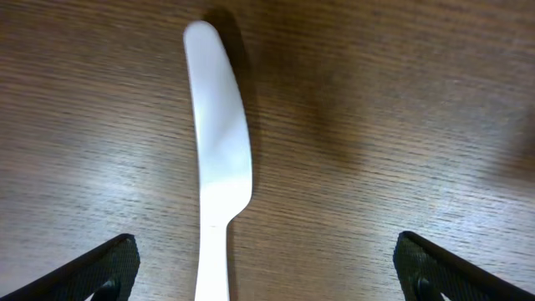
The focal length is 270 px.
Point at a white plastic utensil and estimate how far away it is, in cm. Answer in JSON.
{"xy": [223, 146], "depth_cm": 10.7}
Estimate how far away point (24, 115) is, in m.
0.11
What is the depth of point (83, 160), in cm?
11.7
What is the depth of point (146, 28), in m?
0.09
